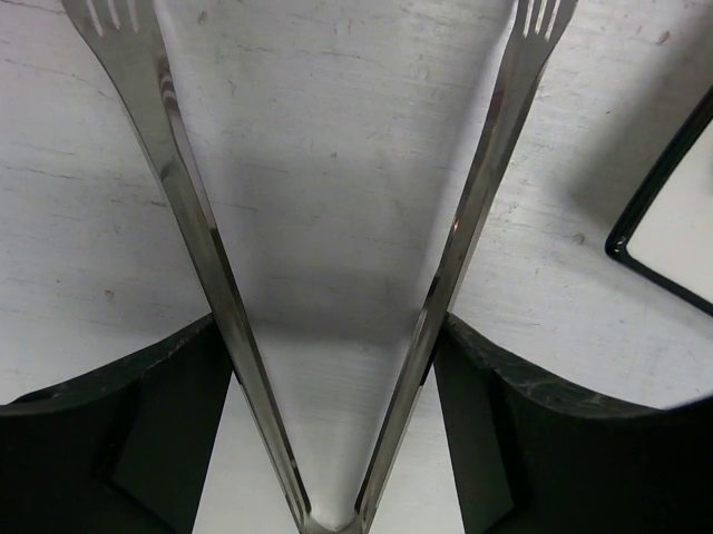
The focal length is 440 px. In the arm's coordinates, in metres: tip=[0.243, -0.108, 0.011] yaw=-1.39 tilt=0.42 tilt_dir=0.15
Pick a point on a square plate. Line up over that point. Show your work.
Square plate: at (662, 234)
Going straight down, the gripper lands at: (332, 317)
Error right in the picture ≈ 0.085 m
Error up in the picture ≈ 0.041 m
Picture right, in the arm's axes = (cos(yaw), sin(yaw)) = (cos(-1.39), sin(-1.39)) = (0.180, -0.984)
Picture up, in the arm's axes = (-sin(yaw), cos(yaw)) = (0.984, 0.180)
Move = error right × picture right + error up × picture up = 0.085 × (0.180, -0.984) + 0.041 × (0.984, 0.180) = (0.056, -0.076) m
Goal = tip + move = (0.243, -0.108) + (0.056, -0.076) = (0.299, -0.184) m
Length of the move = √(0.056² + (-0.076)²) = 0.094 m
Lined up before the move (within 0.02 m)? 0.094 ≥ 0.02, so no
